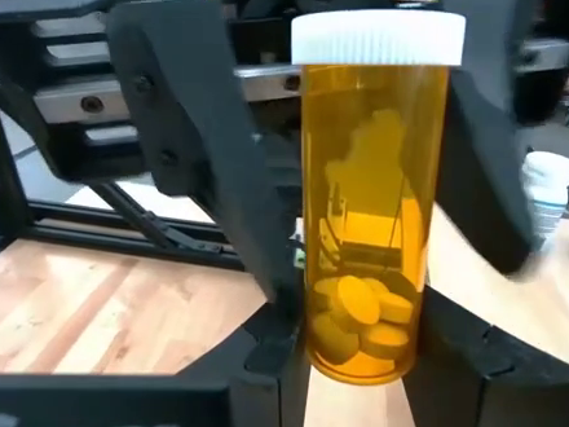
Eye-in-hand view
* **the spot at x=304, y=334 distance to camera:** 8.1 centimeters
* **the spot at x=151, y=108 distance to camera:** 10.9 centimeters
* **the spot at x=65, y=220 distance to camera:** 62.9 centimeters
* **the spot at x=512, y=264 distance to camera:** 8.3 centimeters
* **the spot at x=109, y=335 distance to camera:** 45.9 centimeters
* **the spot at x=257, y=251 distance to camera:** 8.3 centimeters
